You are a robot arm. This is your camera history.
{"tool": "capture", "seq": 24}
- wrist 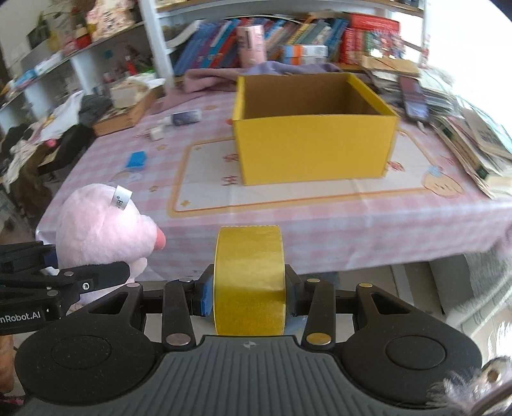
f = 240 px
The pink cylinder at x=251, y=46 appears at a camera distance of 0.624 m.
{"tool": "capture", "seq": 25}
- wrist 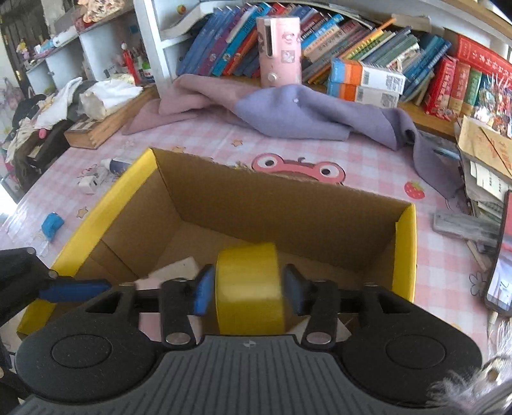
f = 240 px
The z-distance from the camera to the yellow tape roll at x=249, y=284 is 0.115 m.
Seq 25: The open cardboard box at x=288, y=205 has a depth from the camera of 0.195 m.
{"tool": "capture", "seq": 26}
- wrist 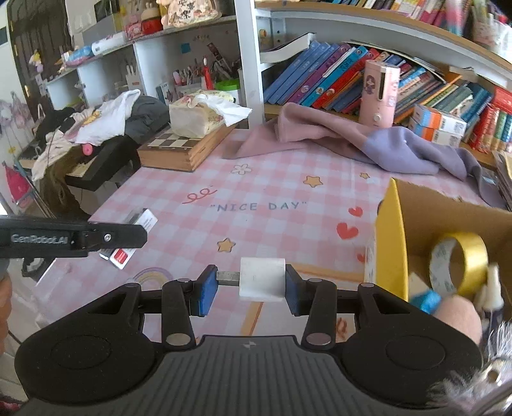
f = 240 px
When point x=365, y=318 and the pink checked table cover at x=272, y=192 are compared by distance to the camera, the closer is point x=365, y=318.
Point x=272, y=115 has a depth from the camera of 0.580 m.
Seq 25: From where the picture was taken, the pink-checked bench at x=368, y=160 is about 0.352 m away.
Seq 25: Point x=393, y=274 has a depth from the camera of 0.136 m.
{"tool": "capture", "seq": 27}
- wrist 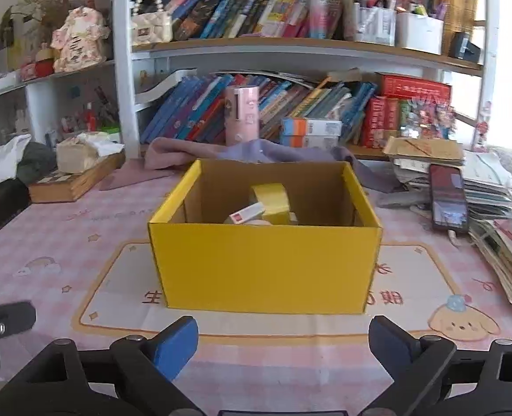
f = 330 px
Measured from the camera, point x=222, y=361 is 0.312 m away.
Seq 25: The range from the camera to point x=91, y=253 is 0.173 m.
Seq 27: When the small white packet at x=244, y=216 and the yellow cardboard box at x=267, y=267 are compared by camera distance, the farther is the small white packet.
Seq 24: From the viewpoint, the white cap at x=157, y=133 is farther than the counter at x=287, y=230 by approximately 0.176 m.
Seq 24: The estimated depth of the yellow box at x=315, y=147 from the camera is 0.323 m.
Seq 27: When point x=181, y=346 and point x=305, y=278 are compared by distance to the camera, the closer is point x=181, y=346.
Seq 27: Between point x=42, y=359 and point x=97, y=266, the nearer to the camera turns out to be point x=42, y=359.
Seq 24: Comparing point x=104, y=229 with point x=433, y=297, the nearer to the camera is point x=104, y=229.
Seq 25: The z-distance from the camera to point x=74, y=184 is 0.396 m.
